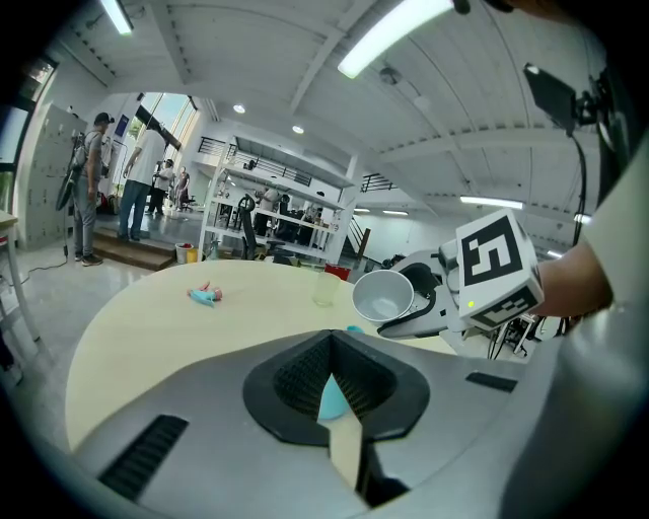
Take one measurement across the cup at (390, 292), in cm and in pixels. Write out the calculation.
Actual size ≈ 8.2 cm
Edge pixels: (354, 305), (412, 286)
Apparent size = sqrt((412 - 354)^2 + (305 - 286)^2) = 61 px
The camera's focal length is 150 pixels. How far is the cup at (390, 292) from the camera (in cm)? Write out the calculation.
Depth = focal length * actual size / apparent size = 150 * 8.2 / 61 = 20.2 cm
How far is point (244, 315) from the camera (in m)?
0.328
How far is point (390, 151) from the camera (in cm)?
248.6
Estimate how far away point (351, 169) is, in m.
2.713
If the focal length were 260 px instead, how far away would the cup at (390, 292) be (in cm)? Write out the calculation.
Depth = focal length * actual size / apparent size = 260 * 8.2 / 61 = 35.0 cm
